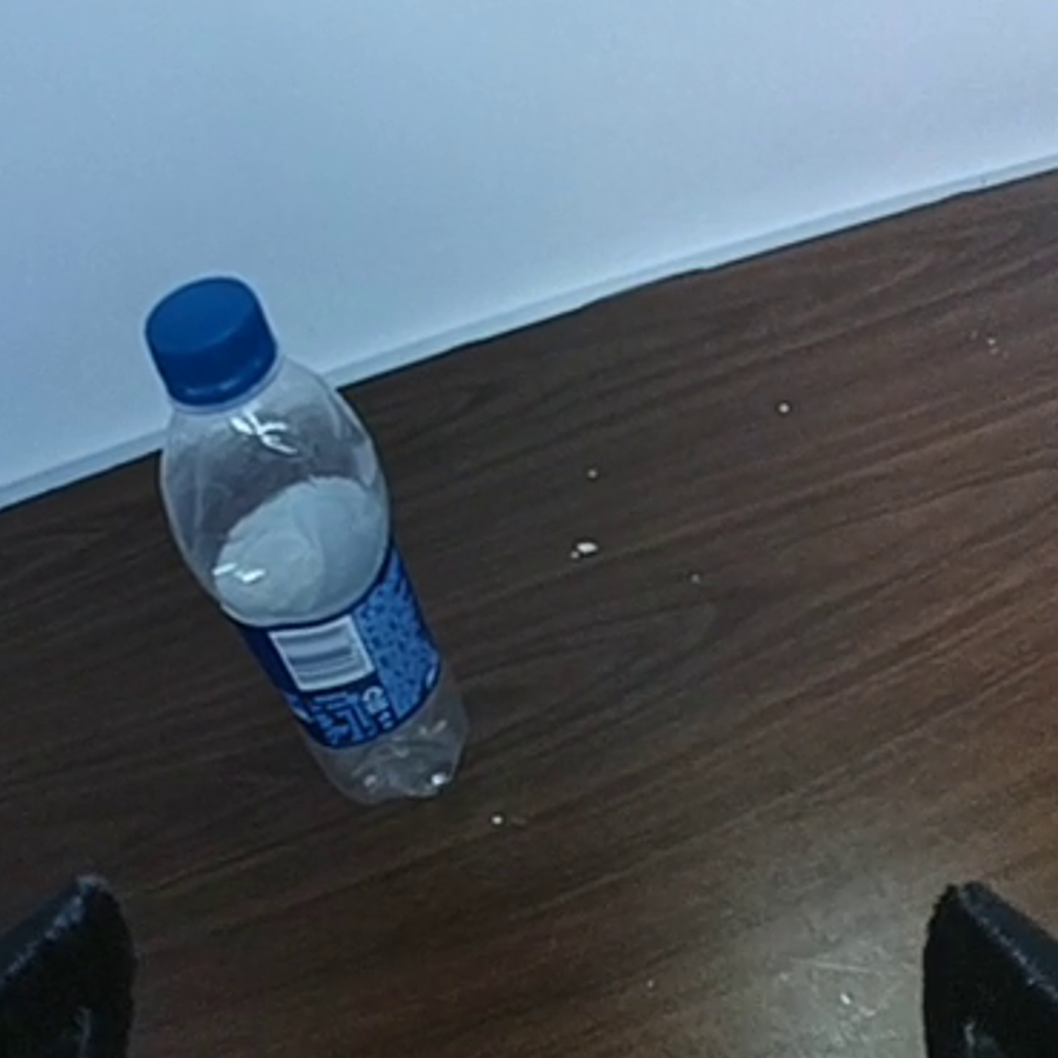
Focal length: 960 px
How far should the jaws open to grab the blue-capped bottle at pixel (273, 481)? (Unit: mm)

Around 58 millimetres

